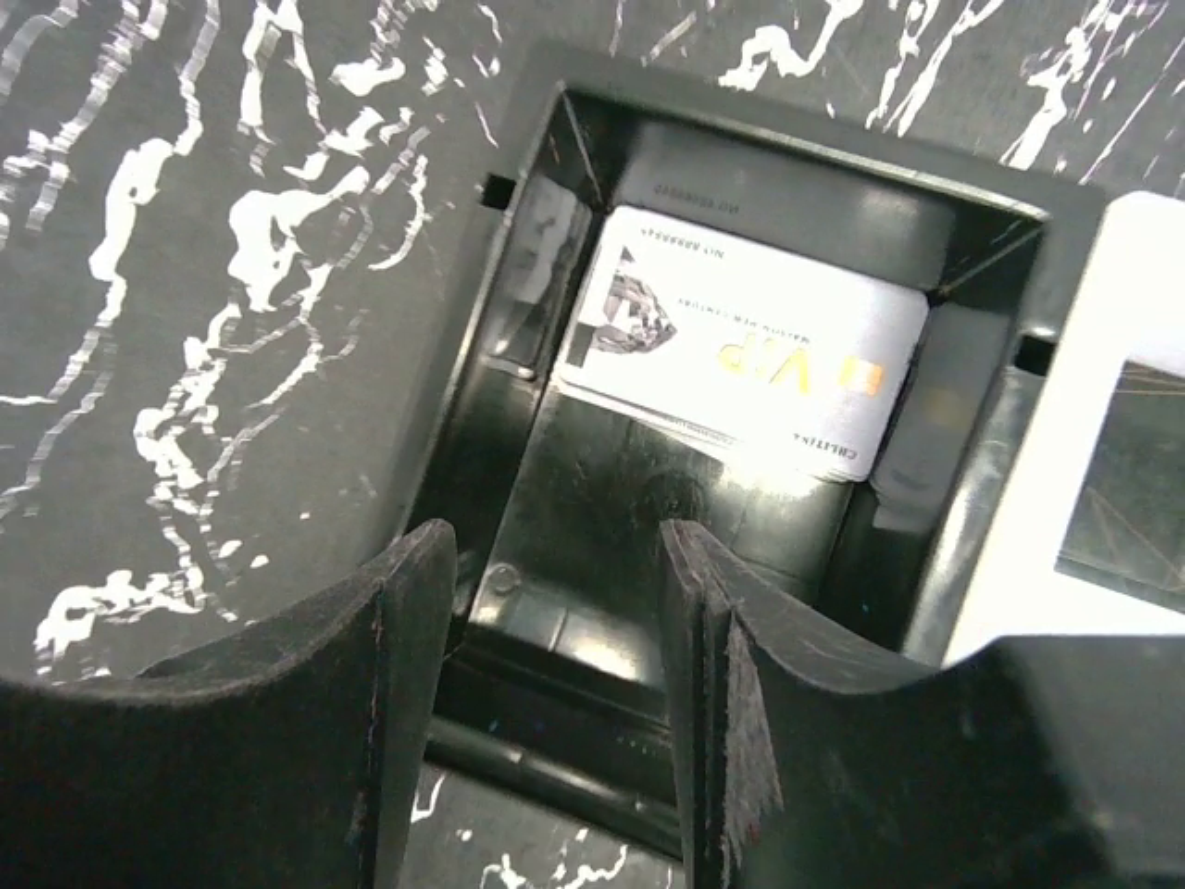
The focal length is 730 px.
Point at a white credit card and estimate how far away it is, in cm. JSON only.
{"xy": [710, 334], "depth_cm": 20.7}
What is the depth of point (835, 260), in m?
0.197
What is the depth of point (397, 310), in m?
0.237
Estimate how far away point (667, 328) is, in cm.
20.8
